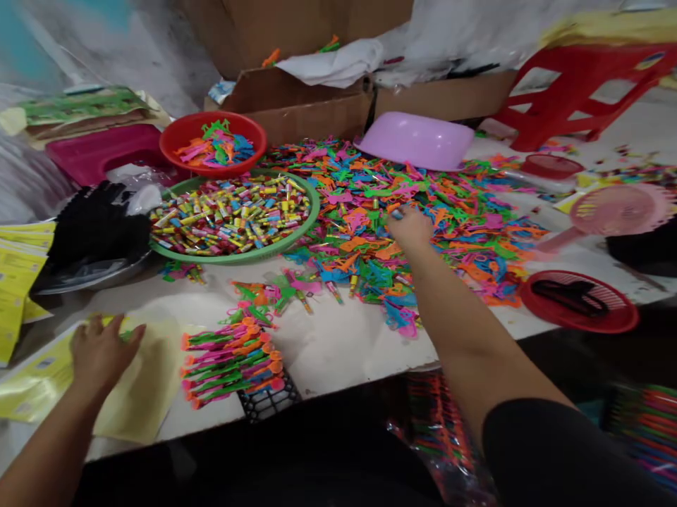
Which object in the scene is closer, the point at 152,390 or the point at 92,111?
the point at 152,390

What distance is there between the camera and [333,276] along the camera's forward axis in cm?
46.3

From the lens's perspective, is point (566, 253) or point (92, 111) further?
point (566, 253)

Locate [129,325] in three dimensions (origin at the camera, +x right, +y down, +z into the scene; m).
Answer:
(-0.408, 0.188, 0.365)

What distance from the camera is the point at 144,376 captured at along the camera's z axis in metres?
0.316

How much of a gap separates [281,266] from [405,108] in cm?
76.1

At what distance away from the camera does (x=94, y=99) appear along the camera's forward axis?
363mm

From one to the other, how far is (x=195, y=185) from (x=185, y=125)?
6.38 inches

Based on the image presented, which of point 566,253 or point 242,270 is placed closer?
point 242,270

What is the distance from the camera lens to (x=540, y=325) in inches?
18.53

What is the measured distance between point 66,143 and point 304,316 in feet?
2.257

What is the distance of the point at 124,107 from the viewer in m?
0.384

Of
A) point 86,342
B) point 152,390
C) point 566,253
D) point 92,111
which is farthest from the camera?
point 566,253

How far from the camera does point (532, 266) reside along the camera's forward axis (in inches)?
21.52

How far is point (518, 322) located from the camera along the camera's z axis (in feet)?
1.527

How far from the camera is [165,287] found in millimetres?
424

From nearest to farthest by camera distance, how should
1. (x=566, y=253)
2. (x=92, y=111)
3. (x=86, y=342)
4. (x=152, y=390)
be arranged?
(x=86, y=342) → (x=152, y=390) → (x=92, y=111) → (x=566, y=253)

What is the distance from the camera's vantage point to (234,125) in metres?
0.483

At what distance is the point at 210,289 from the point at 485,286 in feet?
1.792

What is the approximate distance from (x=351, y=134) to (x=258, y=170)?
1.387ft

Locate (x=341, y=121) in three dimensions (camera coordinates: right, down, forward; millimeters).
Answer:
(3, -550, 718)

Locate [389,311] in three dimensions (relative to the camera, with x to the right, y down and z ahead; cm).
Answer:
(8.6, 13.9, 42.8)

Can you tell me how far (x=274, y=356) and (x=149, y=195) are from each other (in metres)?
0.487
